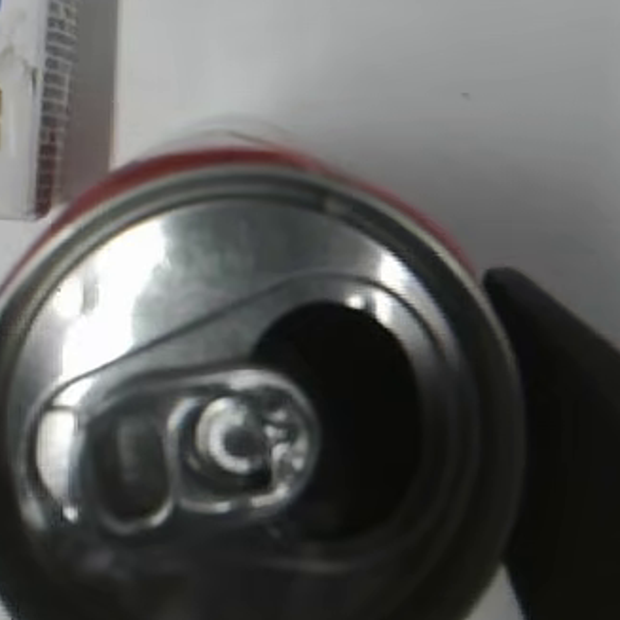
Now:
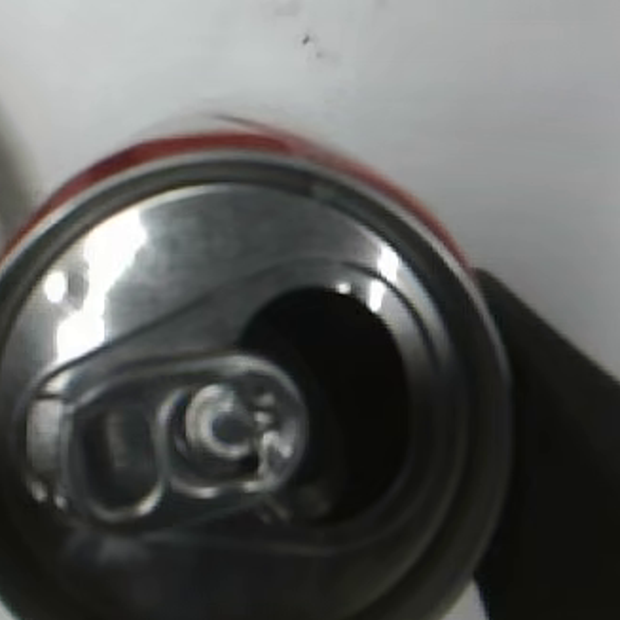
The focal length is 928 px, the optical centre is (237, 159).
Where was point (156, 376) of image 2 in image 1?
moved
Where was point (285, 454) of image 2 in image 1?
moved
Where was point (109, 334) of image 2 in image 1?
moved
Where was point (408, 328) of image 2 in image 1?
moved
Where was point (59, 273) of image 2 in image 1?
moved
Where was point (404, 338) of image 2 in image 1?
moved
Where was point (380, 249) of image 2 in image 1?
moved
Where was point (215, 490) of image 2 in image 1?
moved
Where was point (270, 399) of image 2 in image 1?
moved
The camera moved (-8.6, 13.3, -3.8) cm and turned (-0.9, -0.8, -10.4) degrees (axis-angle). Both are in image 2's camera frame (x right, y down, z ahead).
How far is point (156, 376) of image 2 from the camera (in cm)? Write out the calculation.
Match in image 1: it moved, so can't triangulate
Estimated depth ≈ 8.8 cm
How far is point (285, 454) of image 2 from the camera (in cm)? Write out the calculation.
Match in image 1: it moved, so can't triangulate
Estimated depth ≈ 8.9 cm
